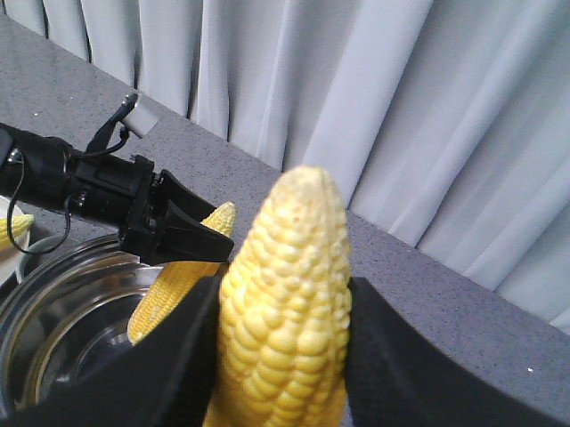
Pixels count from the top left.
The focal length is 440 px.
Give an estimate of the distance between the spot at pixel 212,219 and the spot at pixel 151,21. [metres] 0.447 m
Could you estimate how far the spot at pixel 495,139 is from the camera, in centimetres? 54.4 cm
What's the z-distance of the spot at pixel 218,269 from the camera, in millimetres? 417 mm
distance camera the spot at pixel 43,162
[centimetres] 34.0 cm
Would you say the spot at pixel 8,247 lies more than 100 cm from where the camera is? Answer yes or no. no
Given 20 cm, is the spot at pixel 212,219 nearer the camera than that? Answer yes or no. no
